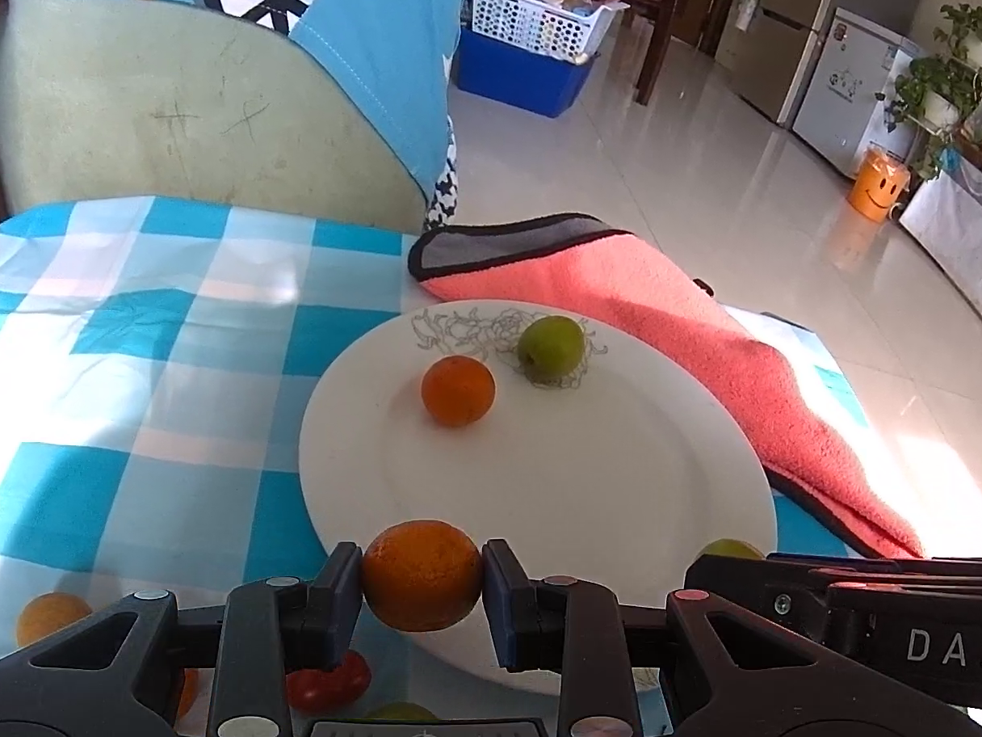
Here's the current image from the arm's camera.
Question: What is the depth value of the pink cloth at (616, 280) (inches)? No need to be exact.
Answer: Maybe 13 in.

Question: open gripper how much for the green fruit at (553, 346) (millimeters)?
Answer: My estimate is 33 mm.

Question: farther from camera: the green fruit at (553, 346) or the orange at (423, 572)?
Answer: The green fruit is the more distant one.

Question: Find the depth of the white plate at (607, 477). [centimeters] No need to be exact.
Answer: 25 cm or so.

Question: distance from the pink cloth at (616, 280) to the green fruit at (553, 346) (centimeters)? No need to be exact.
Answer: I'd say 9 cm.

